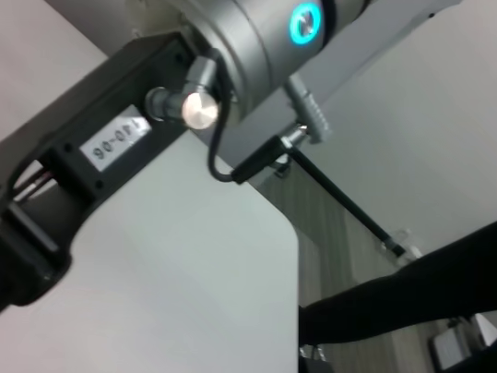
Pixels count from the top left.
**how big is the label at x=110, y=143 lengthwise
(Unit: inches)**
The length of the label at x=110, y=143 is about 0.8 inches.

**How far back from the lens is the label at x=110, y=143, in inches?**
The label at x=110, y=143 is at a depth of 6.2 inches.

